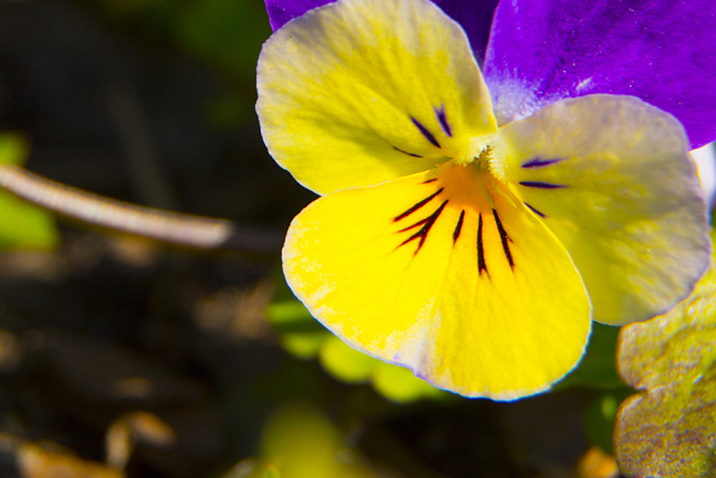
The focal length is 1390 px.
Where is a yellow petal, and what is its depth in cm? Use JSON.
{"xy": [443, 282], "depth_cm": 8.5}
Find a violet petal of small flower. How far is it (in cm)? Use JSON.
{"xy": [624, 18], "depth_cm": 8.6}
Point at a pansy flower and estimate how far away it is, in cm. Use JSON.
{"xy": [494, 110], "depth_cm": 8.9}
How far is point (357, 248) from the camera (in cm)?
8.4
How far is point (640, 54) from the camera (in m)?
0.086
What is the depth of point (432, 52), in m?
0.081
